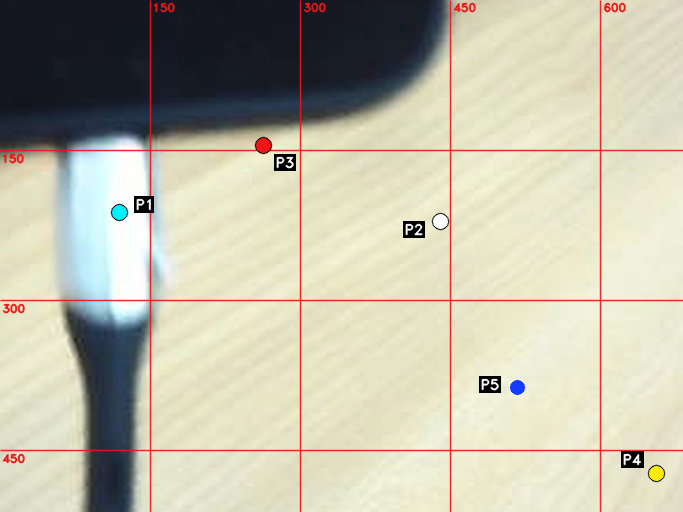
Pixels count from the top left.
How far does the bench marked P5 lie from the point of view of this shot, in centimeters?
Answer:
26.2 centimetres or so.
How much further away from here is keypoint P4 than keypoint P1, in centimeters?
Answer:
by 17.5 centimetres
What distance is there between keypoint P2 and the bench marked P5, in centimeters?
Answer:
About 4.5 centimetres, straight-line.
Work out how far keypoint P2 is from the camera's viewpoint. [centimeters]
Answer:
Depth: 26.8 centimetres.
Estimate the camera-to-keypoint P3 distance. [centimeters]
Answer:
Depth: 24.0 centimetres.
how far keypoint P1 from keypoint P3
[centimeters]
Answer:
approx 13.4 centimetres
